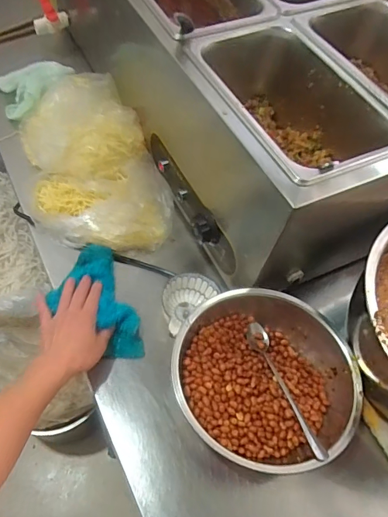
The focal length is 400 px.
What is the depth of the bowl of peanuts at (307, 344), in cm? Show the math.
Opposite edges: (172, 381), (362, 381)
Physical size ~ 23.5 cm
Size in pixels = 362 - 172 = 190 px
Distance = focal length * physical size / size in pixels = 400 * 23.5 / 190 = 49.5 cm
